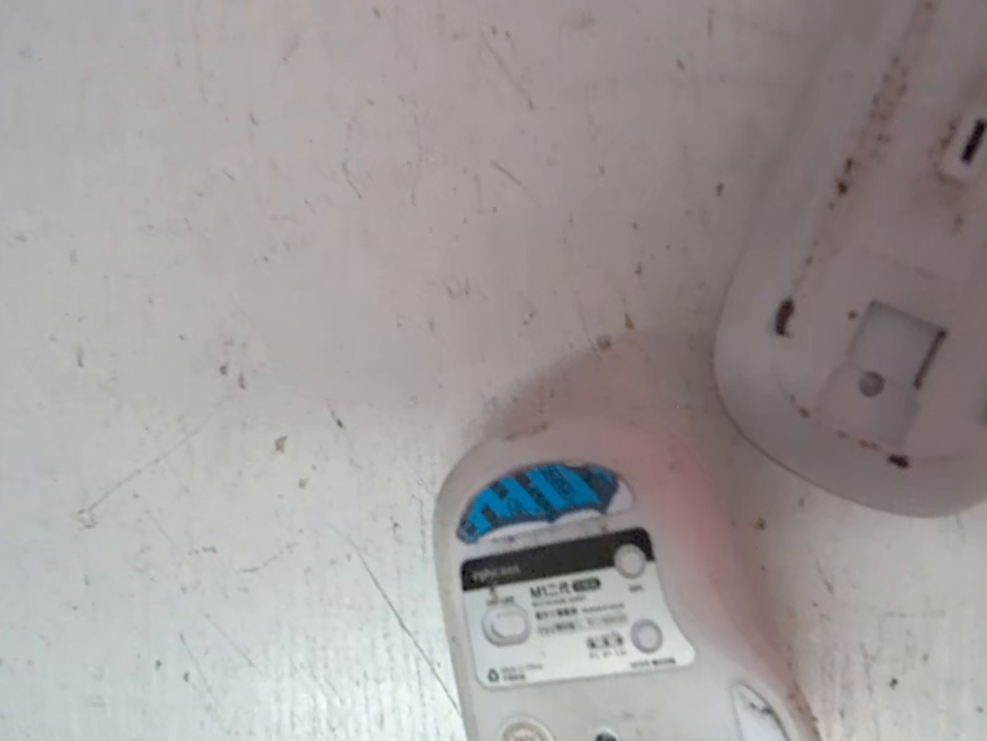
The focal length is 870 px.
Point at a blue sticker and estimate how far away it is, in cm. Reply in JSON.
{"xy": [536, 492], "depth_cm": 15.6}
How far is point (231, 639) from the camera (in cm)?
20.6
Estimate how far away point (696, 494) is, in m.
0.153
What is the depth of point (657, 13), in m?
0.167
